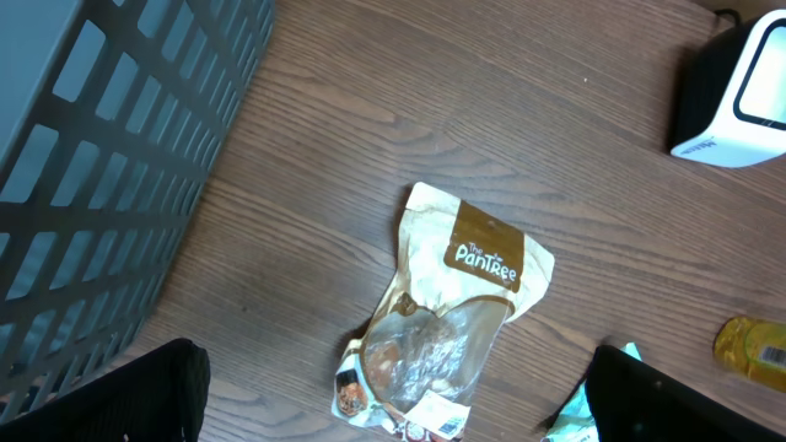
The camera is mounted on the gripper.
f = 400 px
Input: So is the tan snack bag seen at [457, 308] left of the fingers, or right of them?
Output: right
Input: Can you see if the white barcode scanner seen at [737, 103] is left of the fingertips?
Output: nope
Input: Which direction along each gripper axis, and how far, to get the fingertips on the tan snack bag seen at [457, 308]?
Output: 5.4 cm right, then 14.3 cm down, then 20.1 cm forward
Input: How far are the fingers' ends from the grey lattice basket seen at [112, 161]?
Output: 16.3 cm
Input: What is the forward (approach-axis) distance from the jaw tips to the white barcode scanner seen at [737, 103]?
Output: 29.1 cm
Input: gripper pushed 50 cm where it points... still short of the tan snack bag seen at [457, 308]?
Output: nope
